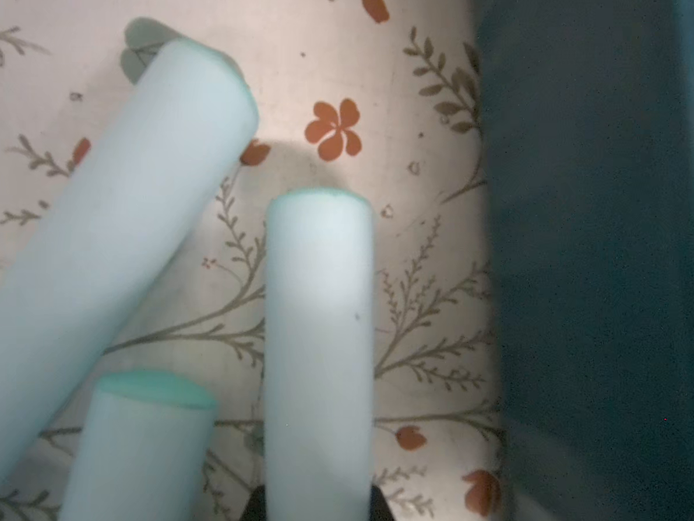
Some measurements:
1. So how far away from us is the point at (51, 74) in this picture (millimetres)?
approximately 95 mm
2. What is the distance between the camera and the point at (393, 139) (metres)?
approximately 0.113 m
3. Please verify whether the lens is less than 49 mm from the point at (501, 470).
nope
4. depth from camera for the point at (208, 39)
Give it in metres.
approximately 0.105 m
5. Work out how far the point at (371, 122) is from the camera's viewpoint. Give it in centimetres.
approximately 11.2 cm
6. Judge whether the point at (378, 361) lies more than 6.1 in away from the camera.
nope
